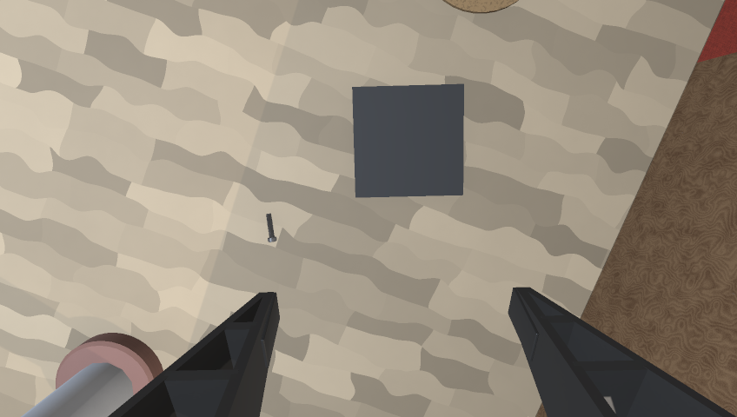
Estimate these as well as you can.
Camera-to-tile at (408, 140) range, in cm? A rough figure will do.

36

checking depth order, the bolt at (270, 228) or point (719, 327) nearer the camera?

bolt at (270, 228)

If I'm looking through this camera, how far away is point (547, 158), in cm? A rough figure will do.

36

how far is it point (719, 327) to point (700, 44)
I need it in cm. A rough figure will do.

44

